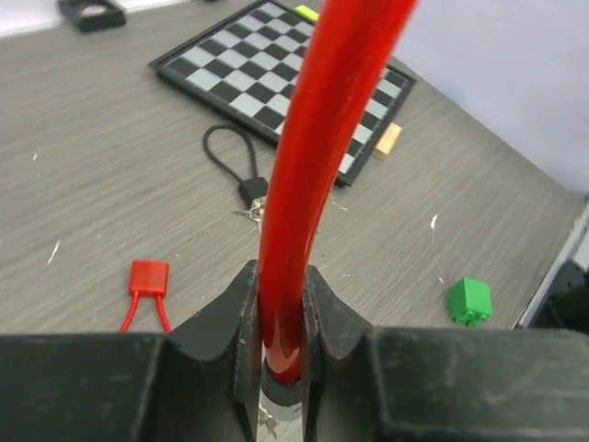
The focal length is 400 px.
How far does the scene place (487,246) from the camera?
0.54 metres

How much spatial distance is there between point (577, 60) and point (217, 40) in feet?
1.80

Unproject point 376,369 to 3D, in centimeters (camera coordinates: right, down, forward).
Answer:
(0.7, 1.3, 3.5)

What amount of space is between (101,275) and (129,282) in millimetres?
32

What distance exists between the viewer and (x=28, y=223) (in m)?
0.38

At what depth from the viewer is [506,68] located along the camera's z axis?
0.68 m

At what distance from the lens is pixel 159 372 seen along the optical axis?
0.04m

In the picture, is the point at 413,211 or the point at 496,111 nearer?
the point at 413,211

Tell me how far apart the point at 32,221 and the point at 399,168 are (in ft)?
1.51

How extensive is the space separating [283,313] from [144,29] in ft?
2.08

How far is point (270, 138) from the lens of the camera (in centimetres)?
51.2

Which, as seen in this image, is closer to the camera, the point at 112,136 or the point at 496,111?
the point at 112,136

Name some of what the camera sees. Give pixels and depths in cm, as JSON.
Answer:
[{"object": "green block", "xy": [469, 300], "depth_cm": 43.3}, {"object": "small red tag", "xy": [148, 276], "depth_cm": 36.3}]

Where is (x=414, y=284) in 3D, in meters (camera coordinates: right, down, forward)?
(0.140, 0.075, 0.466)

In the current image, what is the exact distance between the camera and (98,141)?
1.499 feet

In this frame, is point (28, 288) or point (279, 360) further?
point (28, 288)

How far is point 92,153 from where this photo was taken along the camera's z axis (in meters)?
0.45

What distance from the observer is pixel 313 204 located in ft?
0.26
